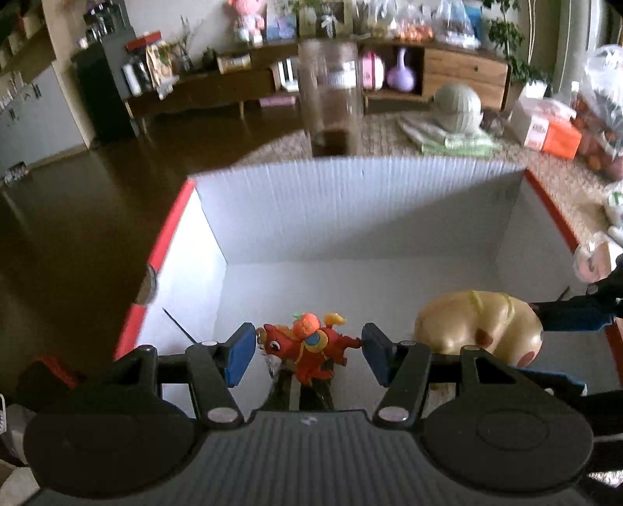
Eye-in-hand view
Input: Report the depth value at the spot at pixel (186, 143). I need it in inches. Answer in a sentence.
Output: The distance from the camera to the spot at pixel (186, 143) is 64.7 inches.
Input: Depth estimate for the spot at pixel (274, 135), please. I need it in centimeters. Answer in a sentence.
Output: The spot at pixel (274, 135) sits 153.7 centimeters from the camera.
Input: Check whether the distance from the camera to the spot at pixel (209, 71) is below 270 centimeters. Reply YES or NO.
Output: YES
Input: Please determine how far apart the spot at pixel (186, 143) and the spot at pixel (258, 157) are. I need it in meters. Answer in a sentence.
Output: A straight line from the spot at pixel (186, 143) to the spot at pixel (258, 157) would be 1.522 meters long.
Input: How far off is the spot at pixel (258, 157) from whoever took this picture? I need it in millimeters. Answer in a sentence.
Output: The spot at pixel (258, 157) appears at a camera distance of 425 millimeters.
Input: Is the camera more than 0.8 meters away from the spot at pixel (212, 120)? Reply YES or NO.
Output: YES
